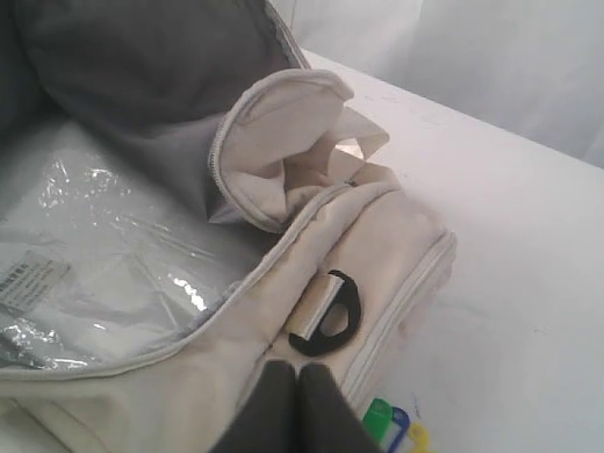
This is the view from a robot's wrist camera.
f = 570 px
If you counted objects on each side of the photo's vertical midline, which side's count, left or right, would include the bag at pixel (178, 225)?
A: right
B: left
B: left

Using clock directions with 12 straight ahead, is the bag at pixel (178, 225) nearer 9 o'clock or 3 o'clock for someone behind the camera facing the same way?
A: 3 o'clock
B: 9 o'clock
B: 9 o'clock

